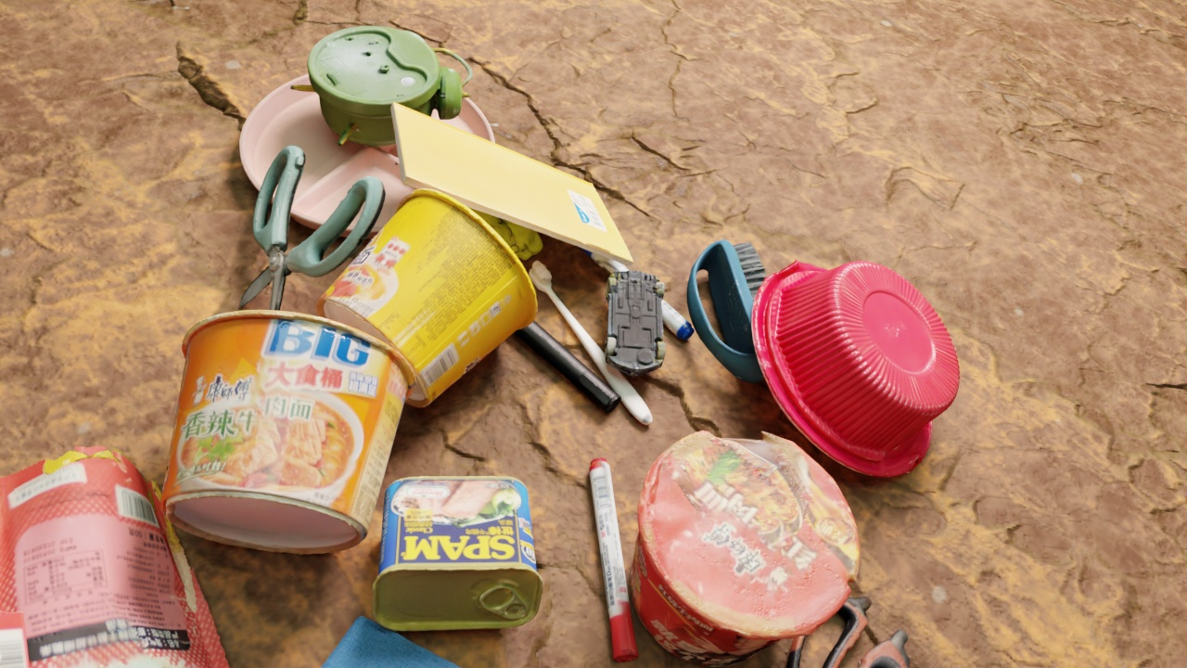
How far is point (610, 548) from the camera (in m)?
0.586
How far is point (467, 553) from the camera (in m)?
0.520
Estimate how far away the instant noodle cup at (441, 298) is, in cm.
63.3
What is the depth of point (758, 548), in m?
0.499
